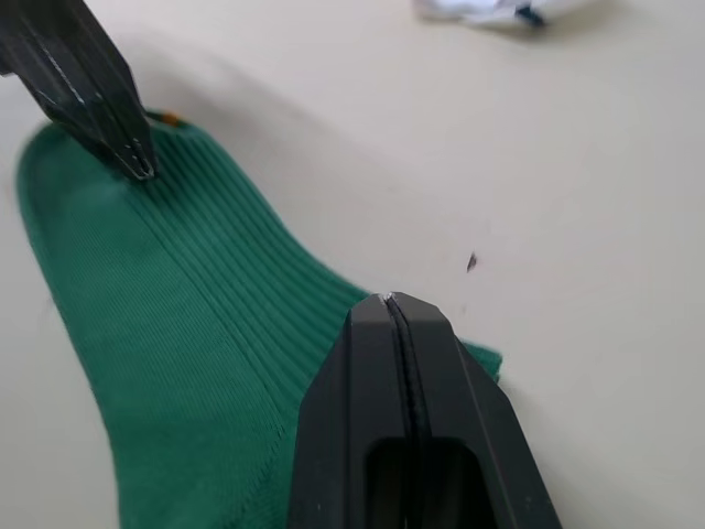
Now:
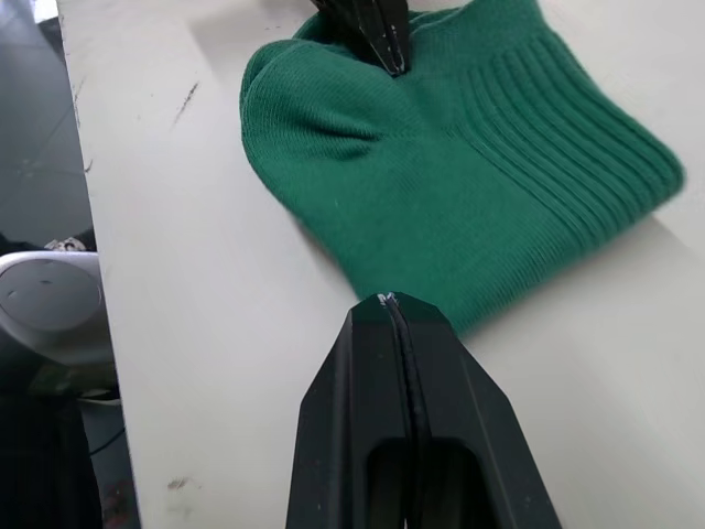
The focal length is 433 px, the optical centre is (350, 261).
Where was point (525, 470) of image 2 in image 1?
on the gripper
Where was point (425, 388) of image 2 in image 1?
on the gripper
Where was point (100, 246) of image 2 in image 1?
out of view
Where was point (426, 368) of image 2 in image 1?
on the gripper
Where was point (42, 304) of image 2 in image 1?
out of view
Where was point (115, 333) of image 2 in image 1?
out of view
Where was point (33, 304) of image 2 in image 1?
out of view
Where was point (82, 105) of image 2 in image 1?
out of view
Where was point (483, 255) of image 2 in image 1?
hidden
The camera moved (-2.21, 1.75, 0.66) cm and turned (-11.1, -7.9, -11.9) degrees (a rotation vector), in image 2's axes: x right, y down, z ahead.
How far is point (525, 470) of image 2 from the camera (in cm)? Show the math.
Same point in image 1: it moves with the camera, so can't triangulate
Depth by eye ≈ 5.6 cm
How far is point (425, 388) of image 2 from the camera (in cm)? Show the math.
Same point in image 1: it moves with the camera, so can't triangulate
Depth by eye ≈ 6.3 cm
